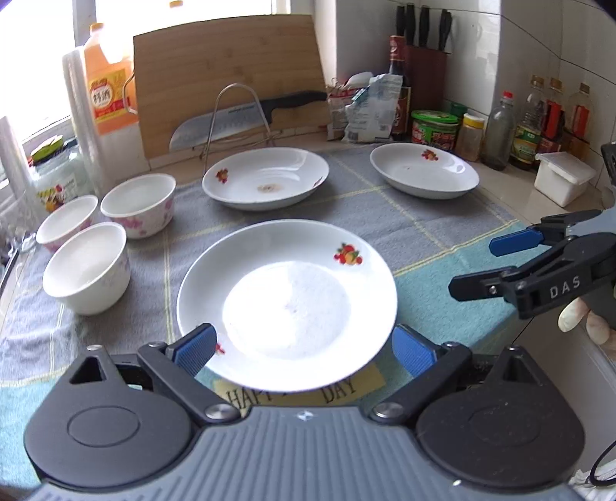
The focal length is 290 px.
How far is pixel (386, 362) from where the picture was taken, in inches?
Looks like 8.3 in.
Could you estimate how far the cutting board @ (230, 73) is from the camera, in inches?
The depth is 16.3 in.
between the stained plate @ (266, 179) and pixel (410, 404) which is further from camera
The stained plate @ (266, 179) is the more distant one.
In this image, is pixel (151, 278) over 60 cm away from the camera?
No
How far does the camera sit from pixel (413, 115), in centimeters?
51.7 cm.
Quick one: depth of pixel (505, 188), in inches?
I'd estimate 17.2 in.
